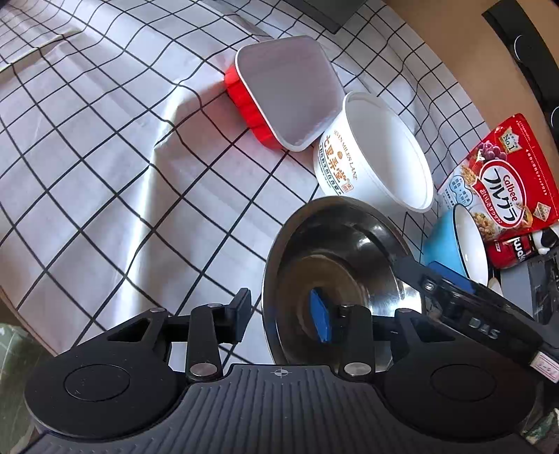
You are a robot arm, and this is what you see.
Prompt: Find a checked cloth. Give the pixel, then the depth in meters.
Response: (105, 168), 0.169 m

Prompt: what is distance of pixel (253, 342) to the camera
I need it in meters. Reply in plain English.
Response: Approximately 0.180 m.

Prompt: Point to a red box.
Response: (280, 101)

